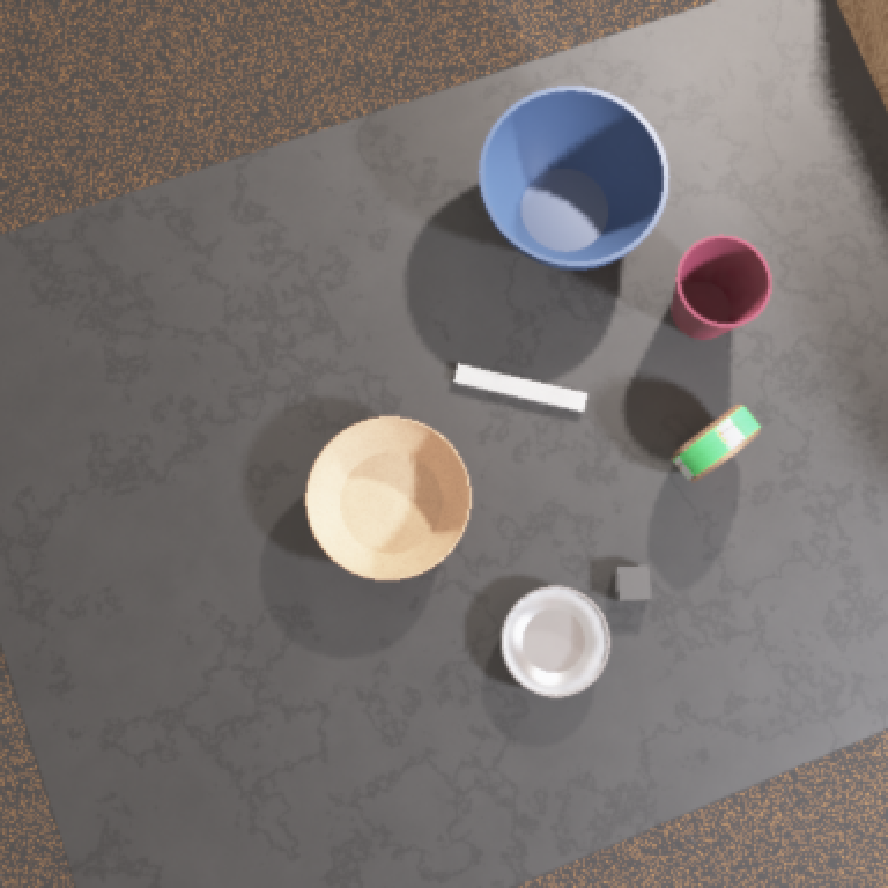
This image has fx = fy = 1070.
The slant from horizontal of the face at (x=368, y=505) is 0°.
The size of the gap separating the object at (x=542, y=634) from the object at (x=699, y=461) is 5.8 inches.
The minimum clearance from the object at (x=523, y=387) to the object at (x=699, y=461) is 3.9 inches.
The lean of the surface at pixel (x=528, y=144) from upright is 30°.
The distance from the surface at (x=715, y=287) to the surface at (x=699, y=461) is 8.1 inches.
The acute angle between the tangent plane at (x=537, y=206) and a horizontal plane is 0°.
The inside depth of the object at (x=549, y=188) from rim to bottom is 3.4 inches.
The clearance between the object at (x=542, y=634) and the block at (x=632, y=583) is 0.9 inches.
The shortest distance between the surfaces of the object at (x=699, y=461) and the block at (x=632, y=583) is 3.5 inches.
